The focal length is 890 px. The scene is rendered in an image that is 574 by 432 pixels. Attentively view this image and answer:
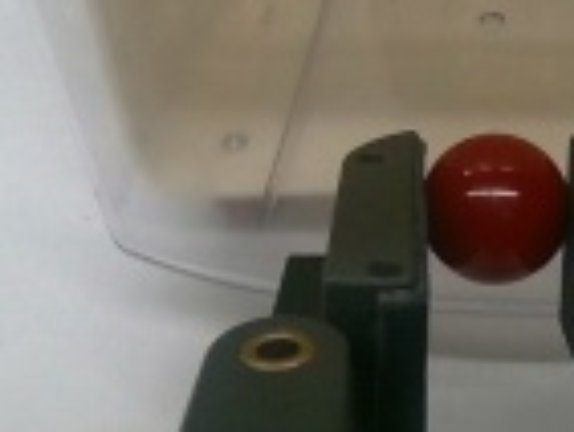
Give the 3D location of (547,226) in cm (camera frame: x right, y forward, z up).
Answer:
(3.0, 9.9, -0.1)

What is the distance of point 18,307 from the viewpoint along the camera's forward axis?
0.172m

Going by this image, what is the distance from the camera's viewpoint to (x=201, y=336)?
162 mm

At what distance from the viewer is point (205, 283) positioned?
17.0 centimetres

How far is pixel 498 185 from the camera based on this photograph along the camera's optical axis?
0.325ft

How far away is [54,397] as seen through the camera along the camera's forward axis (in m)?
0.157

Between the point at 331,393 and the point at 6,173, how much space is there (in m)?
0.150

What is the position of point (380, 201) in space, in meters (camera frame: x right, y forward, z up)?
(0.010, 0.090, 0.002)

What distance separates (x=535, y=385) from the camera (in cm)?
14.5

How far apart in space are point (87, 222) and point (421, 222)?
11.3 cm

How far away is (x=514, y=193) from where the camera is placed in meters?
0.098

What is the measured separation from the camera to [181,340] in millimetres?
162

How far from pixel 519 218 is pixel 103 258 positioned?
10.1 centimetres

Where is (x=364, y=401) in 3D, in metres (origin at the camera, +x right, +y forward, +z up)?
(0.007, 0.074, -0.015)

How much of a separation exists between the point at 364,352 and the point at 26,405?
99 millimetres

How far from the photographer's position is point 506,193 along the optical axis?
0.323 ft
